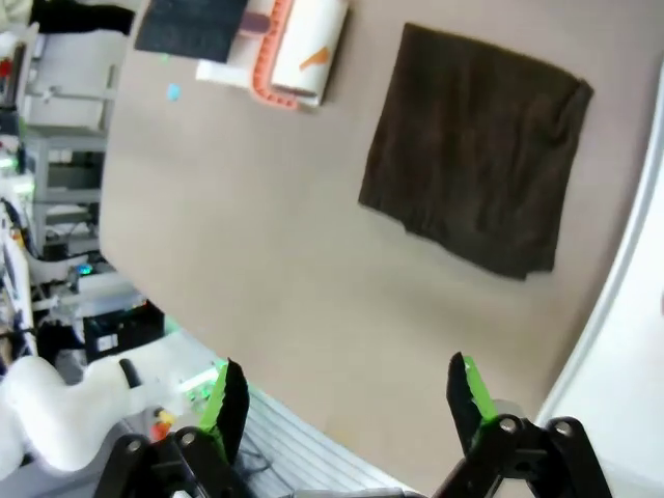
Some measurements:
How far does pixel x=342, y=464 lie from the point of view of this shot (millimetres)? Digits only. 569
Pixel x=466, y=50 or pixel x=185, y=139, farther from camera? pixel x=185, y=139
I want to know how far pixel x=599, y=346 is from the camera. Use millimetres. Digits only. 228
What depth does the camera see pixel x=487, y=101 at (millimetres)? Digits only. 249
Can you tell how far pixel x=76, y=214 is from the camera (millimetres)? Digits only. 1839
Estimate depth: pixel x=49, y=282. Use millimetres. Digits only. 1813
